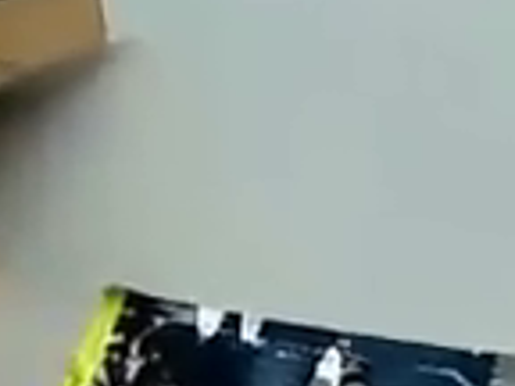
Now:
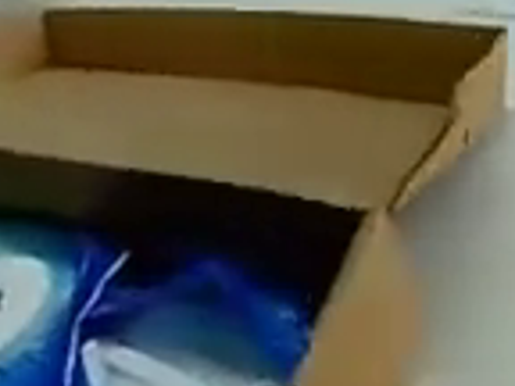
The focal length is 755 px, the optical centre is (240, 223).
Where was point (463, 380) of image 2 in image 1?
[23, 274]
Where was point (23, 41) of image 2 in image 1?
out of view
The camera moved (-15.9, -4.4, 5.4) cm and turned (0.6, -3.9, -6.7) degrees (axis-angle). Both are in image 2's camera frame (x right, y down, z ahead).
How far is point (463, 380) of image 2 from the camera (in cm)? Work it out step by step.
Same point in image 1: (23, 274)
Lens distortion: too large to triangulate
Estimated depth ≈ 27.3 cm
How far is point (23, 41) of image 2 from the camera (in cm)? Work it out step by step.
Same point in image 1: out of view, so can't triangulate
Estimated depth ≈ 46.2 cm
